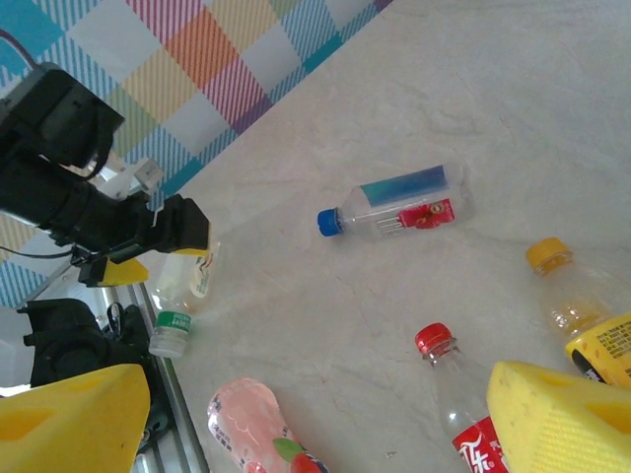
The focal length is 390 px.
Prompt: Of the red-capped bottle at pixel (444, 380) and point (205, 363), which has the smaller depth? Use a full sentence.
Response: Looking at the red-capped bottle at pixel (444, 380) and point (205, 363), the camera sits closer to the red-capped bottle at pixel (444, 380).

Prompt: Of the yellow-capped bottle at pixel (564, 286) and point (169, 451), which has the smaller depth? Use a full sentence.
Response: Looking at the yellow-capped bottle at pixel (564, 286) and point (169, 451), the camera sits closer to the yellow-capped bottle at pixel (564, 286).

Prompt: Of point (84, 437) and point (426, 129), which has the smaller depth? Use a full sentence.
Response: Looking at point (84, 437) and point (426, 129), the camera sits closer to point (84, 437).

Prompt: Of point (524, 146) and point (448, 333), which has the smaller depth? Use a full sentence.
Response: Looking at point (524, 146) and point (448, 333), the camera sits closer to point (448, 333).

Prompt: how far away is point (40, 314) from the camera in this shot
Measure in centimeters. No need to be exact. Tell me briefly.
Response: Point (40, 314) appears at a camera distance of 39 cm.

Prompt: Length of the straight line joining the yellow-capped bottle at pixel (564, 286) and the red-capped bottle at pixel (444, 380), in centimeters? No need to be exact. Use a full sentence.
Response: A string stretched from the yellow-capped bottle at pixel (564, 286) to the red-capped bottle at pixel (444, 380) would measure 13 cm.

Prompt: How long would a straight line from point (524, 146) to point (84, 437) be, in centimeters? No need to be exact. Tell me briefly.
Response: The Euclidean distance from point (524, 146) to point (84, 437) measures 46 cm.

